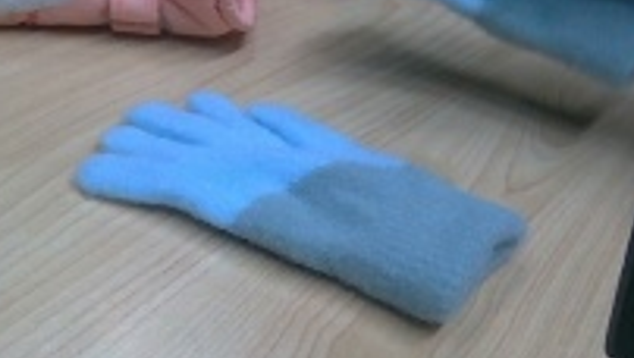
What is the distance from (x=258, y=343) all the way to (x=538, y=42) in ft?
0.606

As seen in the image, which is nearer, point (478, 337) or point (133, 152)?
point (478, 337)

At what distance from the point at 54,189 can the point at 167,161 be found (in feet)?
0.122

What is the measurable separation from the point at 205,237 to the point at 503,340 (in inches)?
3.46

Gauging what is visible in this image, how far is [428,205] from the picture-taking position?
8.28 inches

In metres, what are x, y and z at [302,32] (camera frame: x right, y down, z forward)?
(-0.008, -0.074, 0.350)

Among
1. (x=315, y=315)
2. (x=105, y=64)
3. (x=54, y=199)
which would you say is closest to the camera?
(x=315, y=315)

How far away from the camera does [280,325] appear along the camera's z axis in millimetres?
178

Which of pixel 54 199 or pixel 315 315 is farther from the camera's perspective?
pixel 54 199

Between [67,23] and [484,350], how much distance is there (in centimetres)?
22.8

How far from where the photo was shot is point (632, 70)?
11.28 inches

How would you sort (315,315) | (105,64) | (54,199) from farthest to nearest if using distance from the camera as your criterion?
(105,64) → (54,199) → (315,315)

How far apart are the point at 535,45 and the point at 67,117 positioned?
18.9cm

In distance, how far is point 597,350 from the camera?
0.631 ft

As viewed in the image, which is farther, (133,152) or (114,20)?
(114,20)

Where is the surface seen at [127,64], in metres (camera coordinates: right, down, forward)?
(-0.083, -0.050, 0.290)

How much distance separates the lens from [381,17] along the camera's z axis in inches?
15.27

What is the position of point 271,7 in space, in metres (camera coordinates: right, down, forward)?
(-0.026, -0.093, 0.375)

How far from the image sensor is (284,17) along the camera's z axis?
366 millimetres

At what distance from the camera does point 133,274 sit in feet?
0.601

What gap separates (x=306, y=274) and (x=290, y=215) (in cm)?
1.8

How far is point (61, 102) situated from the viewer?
25.4 centimetres

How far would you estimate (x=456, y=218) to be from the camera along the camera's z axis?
206 millimetres
